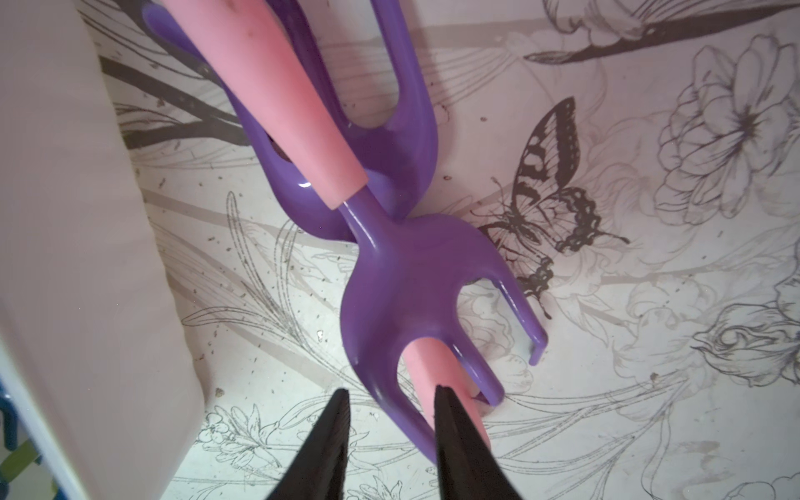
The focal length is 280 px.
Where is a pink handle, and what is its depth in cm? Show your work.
Position in the image: (234, 32)
Edge pixels: (246, 107), (300, 64)
Apparent size = √((300 - 246)² + (107 - 64)²) = 69 px
True size ≈ 2.0 cm
Depth = focal length · true size / apparent size = 280 · 2.0 / 69 = 8.1 cm
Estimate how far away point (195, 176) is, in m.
0.12
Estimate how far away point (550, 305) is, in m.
0.13
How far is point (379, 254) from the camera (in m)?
0.09
